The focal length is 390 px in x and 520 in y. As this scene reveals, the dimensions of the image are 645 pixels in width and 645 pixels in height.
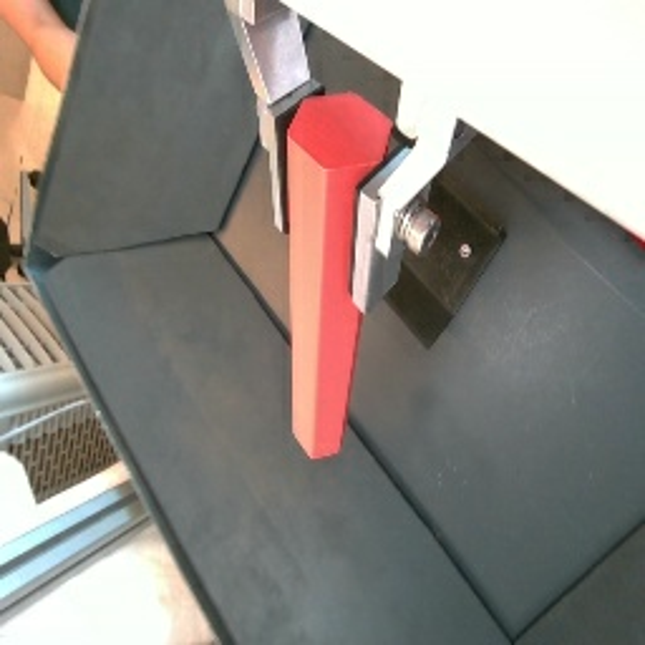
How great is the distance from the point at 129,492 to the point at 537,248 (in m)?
0.486

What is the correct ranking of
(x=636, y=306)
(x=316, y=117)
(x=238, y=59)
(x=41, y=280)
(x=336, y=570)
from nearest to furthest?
(x=316, y=117), (x=636, y=306), (x=336, y=570), (x=238, y=59), (x=41, y=280)

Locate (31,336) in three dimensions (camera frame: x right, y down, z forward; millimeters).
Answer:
(-774, 29, 1062)

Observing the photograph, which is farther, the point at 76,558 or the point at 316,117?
the point at 76,558

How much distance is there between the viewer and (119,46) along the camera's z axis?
0.438 m

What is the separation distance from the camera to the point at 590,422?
35.0 cm

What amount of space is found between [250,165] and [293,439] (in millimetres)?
268

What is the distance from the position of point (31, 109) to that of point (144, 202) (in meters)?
2.070

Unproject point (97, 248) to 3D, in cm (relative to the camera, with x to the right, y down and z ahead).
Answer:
(-29.5, -7.5, 52.7)

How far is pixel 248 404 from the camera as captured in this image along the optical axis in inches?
18.12

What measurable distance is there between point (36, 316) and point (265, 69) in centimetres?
127.5

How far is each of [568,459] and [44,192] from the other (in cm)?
62.8

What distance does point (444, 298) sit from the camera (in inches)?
15.66

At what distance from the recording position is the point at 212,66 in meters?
0.456

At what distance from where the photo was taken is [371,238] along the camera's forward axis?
11.0 cm

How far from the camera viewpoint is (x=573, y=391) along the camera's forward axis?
35.5 cm

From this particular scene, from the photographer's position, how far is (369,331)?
0.447 meters

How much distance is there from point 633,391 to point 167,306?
1.627 feet

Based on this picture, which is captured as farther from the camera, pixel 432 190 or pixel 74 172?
pixel 74 172

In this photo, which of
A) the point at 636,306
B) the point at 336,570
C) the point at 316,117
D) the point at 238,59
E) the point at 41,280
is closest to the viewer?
the point at 316,117

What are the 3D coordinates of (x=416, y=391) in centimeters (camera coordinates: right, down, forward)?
(11.0, 5.6, 42.5)

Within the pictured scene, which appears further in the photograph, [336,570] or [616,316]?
[336,570]

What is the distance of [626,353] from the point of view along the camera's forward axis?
1.096ft
